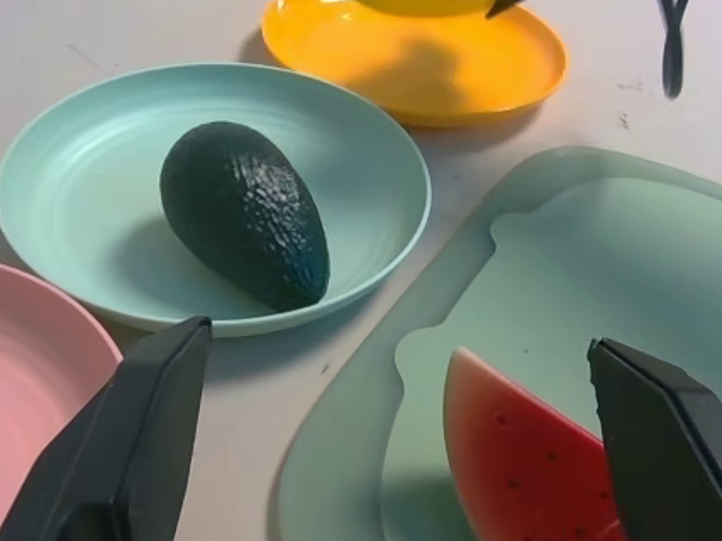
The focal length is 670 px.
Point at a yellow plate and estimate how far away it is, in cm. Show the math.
Location: (438, 72)
Edge pixels: (263, 29), (560, 83)
Span in pixels = sqrt((560 - 263)**2 + (83 - 29)**2) = 302 px
Real span ~ 18.4 cm
Depth = focal length * real span / span in pixels = 670 * 18.4 / 302 = 40.8 cm
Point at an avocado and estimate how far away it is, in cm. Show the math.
Location: (238, 204)
Edge pixels: (177, 142), (326, 291)
Span in pixels = sqrt((326 - 177)**2 + (291 - 142)**2) = 211 px
Real span ~ 8.3 cm
Depth = focal length * real span / span in pixels = 670 * 8.3 / 211 = 26.4 cm
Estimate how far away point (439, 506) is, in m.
0.211
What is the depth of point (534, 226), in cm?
32.1
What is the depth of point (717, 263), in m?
0.318
